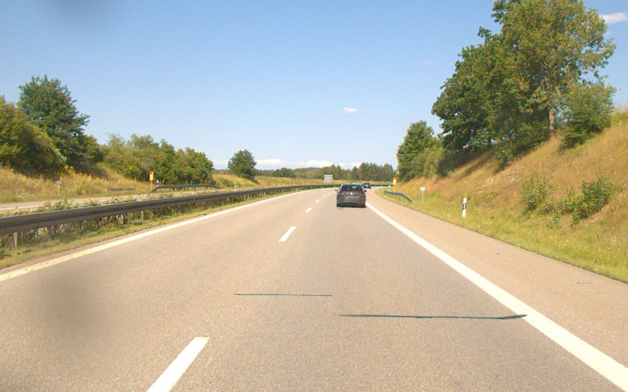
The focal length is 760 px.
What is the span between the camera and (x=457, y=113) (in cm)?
7564

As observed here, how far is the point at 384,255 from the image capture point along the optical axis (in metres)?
15.7

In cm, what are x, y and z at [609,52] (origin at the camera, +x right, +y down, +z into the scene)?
(2003, -925, 5049)

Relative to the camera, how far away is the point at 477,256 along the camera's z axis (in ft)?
52.4

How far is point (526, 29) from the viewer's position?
51267 millimetres

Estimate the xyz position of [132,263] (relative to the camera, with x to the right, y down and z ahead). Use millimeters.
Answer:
(-3152, 1107, 13407)

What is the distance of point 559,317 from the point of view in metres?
8.72

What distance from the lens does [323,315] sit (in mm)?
8661

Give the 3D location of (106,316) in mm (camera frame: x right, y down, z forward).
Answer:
(-2231, 1240, 8350)

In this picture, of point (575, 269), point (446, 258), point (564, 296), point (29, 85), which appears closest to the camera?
point (564, 296)

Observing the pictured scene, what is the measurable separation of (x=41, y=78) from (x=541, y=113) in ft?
158

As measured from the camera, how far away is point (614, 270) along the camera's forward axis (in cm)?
1312

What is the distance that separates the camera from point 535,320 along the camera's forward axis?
8476mm

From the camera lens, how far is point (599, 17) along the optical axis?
5047 centimetres

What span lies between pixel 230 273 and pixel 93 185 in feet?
200

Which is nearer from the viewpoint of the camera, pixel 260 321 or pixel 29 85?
pixel 260 321

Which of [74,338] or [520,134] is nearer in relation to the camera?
[74,338]

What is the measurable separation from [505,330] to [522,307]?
4.89 feet

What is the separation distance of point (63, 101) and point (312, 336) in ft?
237

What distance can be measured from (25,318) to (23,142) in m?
56.6

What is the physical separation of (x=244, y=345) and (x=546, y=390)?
107 inches

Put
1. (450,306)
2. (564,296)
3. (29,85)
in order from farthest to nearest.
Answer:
(29,85)
(564,296)
(450,306)

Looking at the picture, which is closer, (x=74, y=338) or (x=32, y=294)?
(x=74, y=338)
